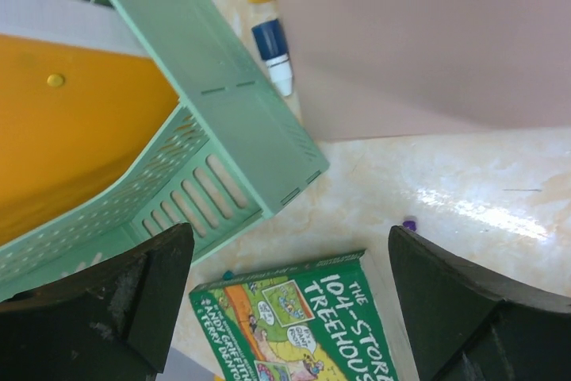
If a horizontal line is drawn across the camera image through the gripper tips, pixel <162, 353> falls below it.
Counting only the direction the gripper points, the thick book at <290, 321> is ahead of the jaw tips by 0.026 m.
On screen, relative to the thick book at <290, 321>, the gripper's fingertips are higher.
